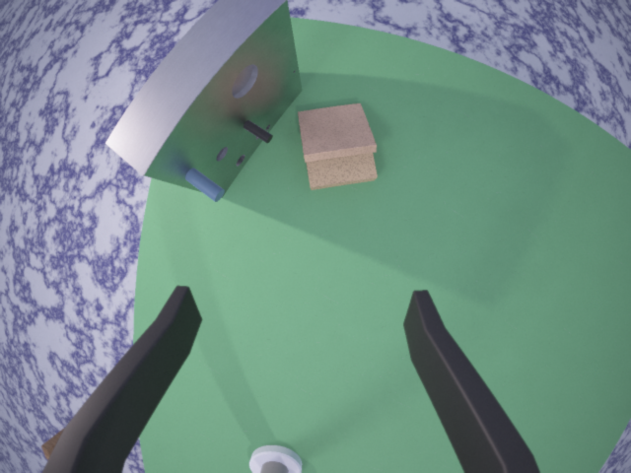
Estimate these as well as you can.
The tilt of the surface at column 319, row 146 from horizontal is 29°.
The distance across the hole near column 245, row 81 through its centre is 0.04 m.
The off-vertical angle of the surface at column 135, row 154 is 90°.
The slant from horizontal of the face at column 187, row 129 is 90°.
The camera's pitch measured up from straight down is 2°.
